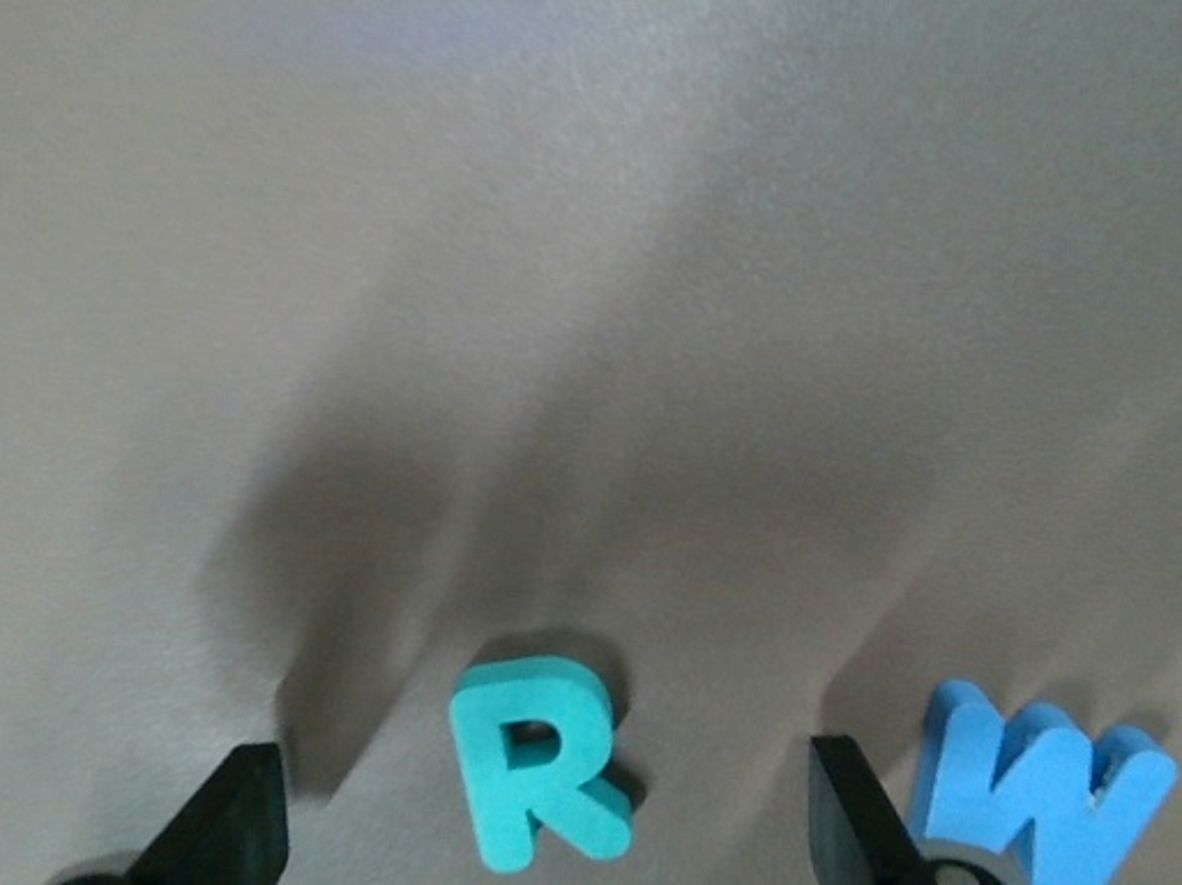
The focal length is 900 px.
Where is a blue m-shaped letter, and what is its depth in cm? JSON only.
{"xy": [1028, 787], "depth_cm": 14.7}
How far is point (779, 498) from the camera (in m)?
0.143
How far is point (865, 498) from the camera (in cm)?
14.3
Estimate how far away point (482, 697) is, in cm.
14.3
